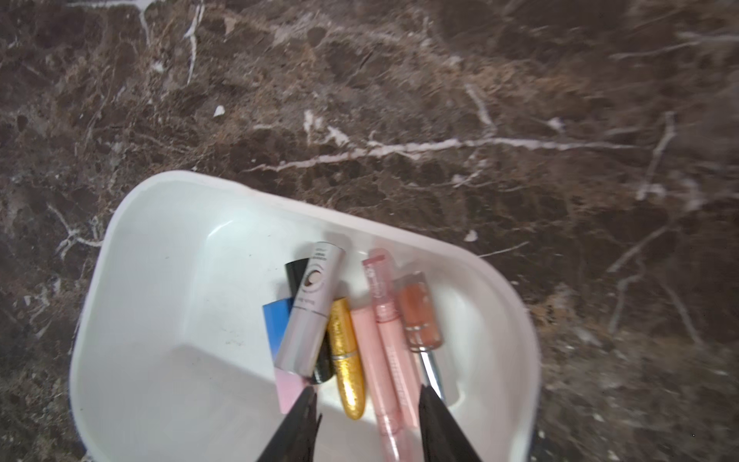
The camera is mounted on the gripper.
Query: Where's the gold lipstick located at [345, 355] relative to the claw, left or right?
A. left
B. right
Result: A
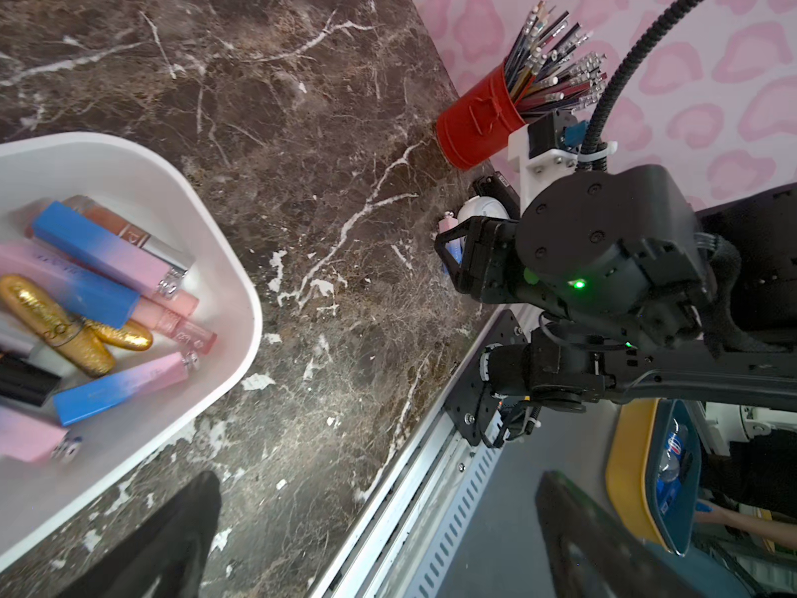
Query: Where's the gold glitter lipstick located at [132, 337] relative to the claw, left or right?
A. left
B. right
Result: A
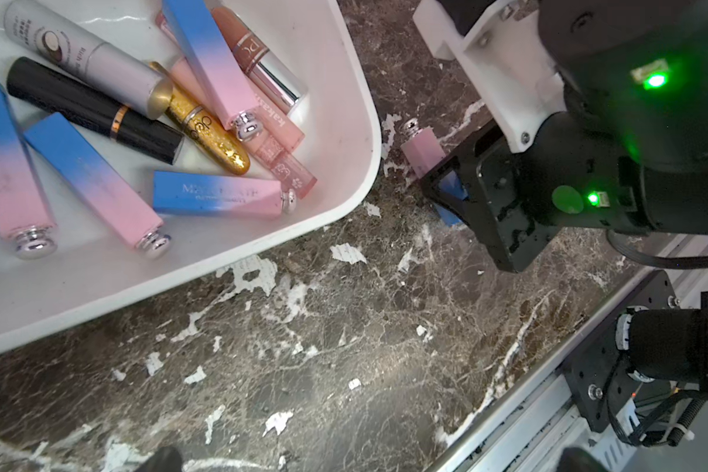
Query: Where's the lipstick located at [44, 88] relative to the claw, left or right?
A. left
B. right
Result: A
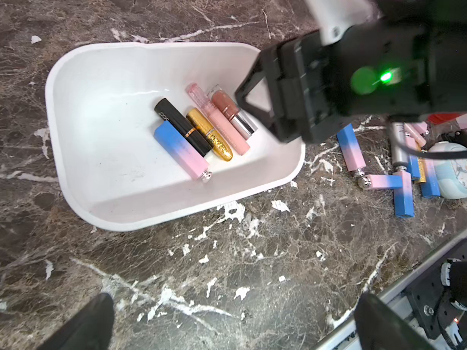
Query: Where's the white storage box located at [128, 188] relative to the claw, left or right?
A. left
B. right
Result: A
